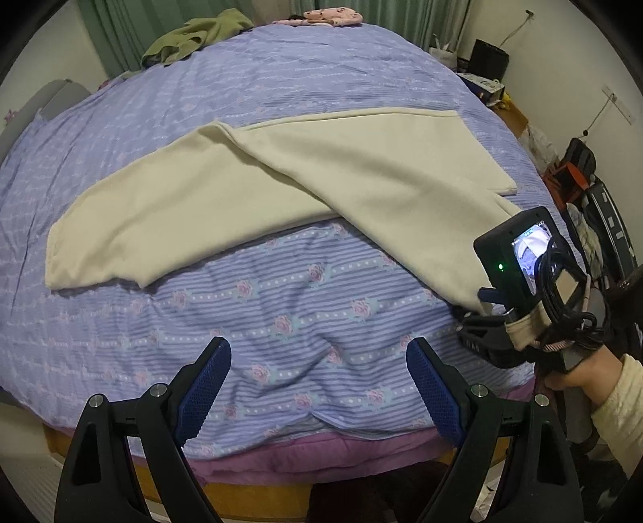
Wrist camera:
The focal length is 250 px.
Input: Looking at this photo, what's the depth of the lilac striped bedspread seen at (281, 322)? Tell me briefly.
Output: I'd estimate 26cm.
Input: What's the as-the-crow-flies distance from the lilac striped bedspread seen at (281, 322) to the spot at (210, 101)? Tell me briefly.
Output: The distance is about 51cm.
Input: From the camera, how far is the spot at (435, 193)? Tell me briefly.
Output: About 30cm from the camera.
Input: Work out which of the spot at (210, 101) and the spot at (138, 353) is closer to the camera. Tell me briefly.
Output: The spot at (138, 353) is closer to the camera.
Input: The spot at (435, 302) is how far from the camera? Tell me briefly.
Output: It's roughly 26cm from the lens.
